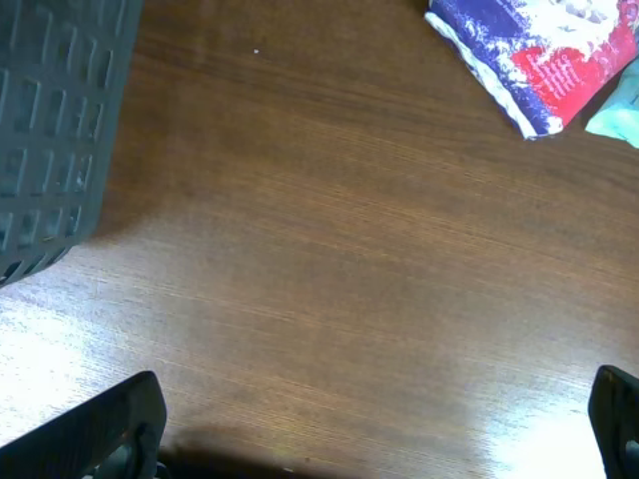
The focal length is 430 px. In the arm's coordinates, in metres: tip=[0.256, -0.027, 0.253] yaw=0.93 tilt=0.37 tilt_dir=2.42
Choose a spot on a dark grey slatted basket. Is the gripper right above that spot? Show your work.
Dark grey slatted basket: at (40, 51)
Where the gripper would land: (369, 254)
Error right in the picture ≈ -0.177 m
Error up in the picture ≈ 0.121 m
Picture right, in the arm's axes = (cos(yaw), sin(yaw)) = (cos(0.93), sin(0.93)) = (0.598, 0.802)
Picture up, in the arm's axes = (-sin(yaw), cos(yaw)) = (-0.802, 0.598)
Move = error right × picture right + error up × picture up = -0.177 × (0.598, 0.802) + 0.121 × (-0.802, 0.598) = (-0.203, -0.070) m
Target = tip + move = (0.256, -0.027) + (-0.203, -0.070) = (0.053, -0.097) m
Length of the move = √((-0.203)² + (-0.070)²) = 0.215 m
Lined up (within 0.02 m)? 0.215 ≥ 0.02, so no
